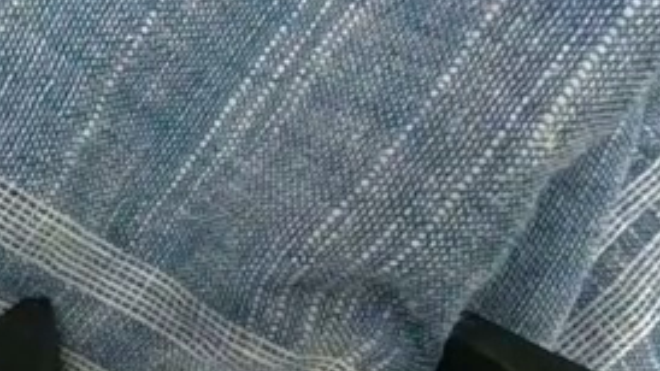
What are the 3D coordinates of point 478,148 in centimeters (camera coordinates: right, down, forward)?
(1.6, -0.4, 9.4)

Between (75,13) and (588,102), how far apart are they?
0.199 feet

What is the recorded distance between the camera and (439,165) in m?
0.095

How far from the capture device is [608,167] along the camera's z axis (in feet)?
0.345

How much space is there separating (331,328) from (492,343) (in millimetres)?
19

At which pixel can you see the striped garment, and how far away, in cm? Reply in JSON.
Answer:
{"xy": [179, 83], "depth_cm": 9.6}

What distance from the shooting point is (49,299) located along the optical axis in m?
0.098

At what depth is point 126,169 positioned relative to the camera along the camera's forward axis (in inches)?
3.82

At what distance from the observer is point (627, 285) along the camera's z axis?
0.368 ft

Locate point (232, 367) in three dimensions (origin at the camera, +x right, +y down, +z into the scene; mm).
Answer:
(-12, 23, 96)

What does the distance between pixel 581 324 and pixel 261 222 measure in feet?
0.147

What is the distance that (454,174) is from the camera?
3.75 inches

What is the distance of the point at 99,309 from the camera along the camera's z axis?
0.323ft

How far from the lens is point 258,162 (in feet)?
0.317

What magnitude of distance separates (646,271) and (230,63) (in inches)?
2.42
